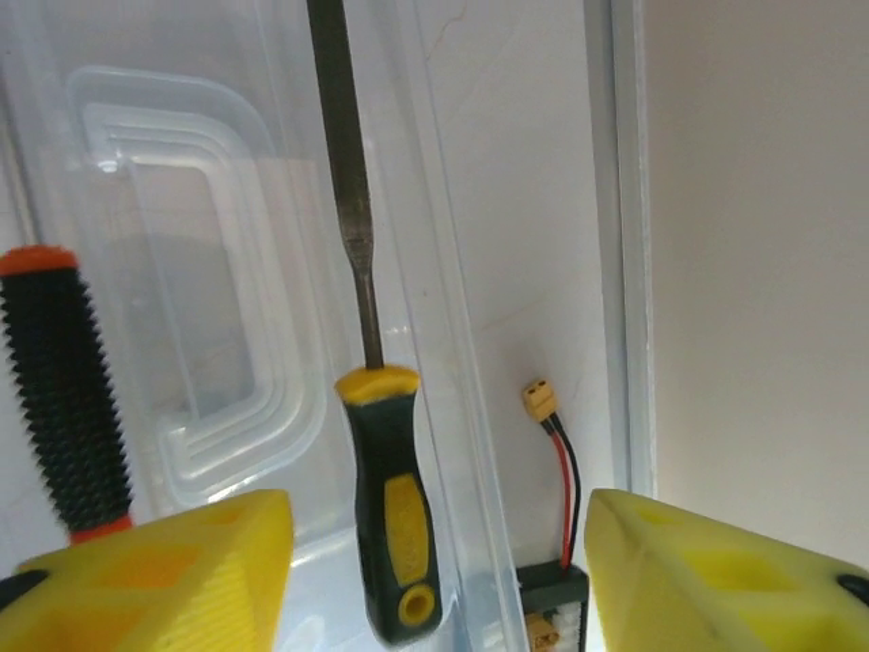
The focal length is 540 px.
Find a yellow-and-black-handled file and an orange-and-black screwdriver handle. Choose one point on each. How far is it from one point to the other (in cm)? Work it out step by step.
Yellow-and-black-handled file: at (387, 516), depth ≈ 11.1 cm
Orange-and-black screwdriver handle: at (61, 394), depth ≈ 8.6 cm
Difference in the image plane ≈ 5.9 cm
Depth difference = 11.1 − 8.6 = 2.5 cm
Distance = √(difference in the image plane² + depth difference²) = √(5.9² + 2.5²) = 6.4 cm
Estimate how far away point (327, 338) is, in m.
0.225
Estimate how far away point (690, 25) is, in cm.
31.8
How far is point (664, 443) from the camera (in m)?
0.364
